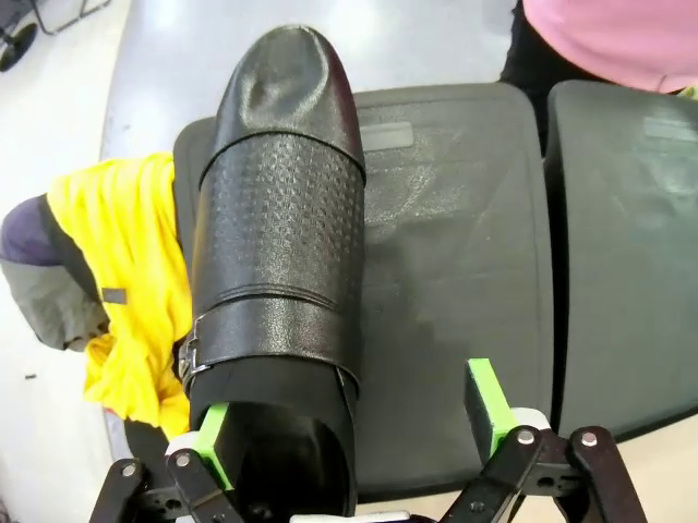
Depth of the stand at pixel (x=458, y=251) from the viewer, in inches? 8.3
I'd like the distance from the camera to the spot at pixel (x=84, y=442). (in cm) 121.4
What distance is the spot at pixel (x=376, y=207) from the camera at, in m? 0.209
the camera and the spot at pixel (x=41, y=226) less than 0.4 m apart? no
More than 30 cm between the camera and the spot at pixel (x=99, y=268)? yes
